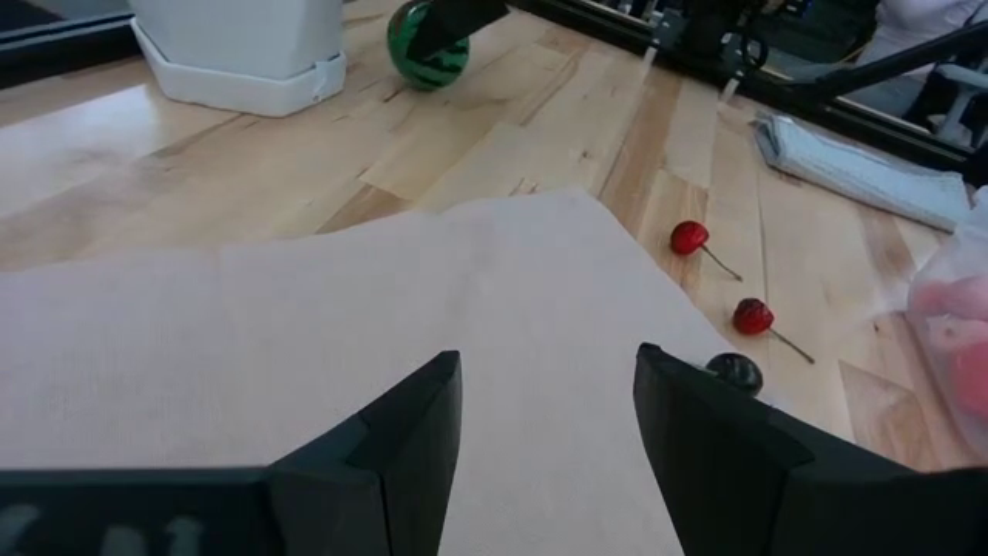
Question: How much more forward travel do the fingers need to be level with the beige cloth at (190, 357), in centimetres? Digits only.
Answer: 7.3

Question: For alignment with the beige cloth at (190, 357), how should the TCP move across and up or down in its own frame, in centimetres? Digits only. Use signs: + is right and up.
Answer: -12.9, -3.7

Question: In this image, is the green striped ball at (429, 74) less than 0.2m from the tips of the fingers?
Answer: no

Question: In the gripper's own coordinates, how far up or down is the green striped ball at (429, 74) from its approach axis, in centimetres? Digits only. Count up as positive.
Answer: 7.5

